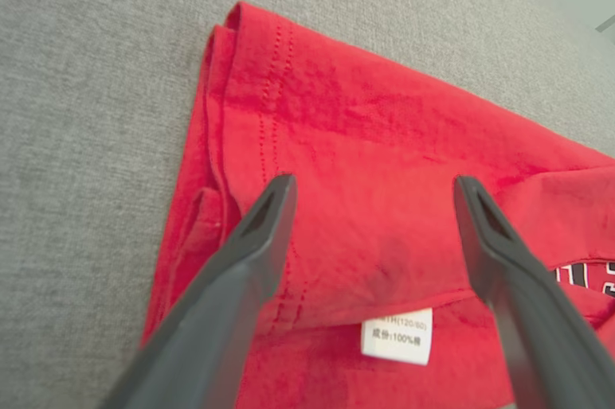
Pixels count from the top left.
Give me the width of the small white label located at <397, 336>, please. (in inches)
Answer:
0.5in
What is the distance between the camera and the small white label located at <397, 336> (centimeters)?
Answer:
12.2cm
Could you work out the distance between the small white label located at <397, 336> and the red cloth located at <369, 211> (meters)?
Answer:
0.041m
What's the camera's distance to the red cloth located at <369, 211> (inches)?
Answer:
5.2in
